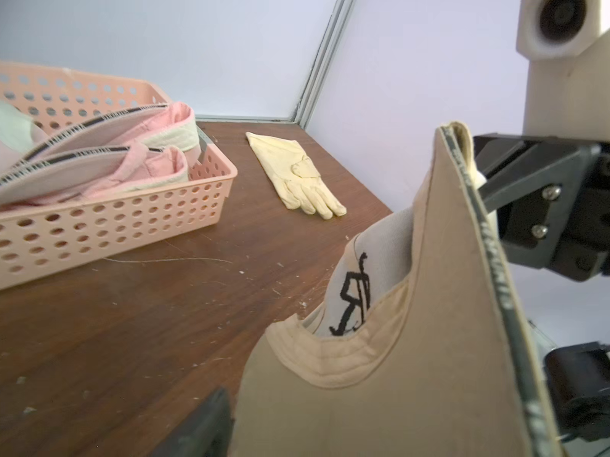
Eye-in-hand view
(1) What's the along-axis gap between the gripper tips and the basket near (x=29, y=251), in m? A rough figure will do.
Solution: Around 0.12 m
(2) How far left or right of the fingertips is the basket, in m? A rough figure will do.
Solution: Left by 0.24 m
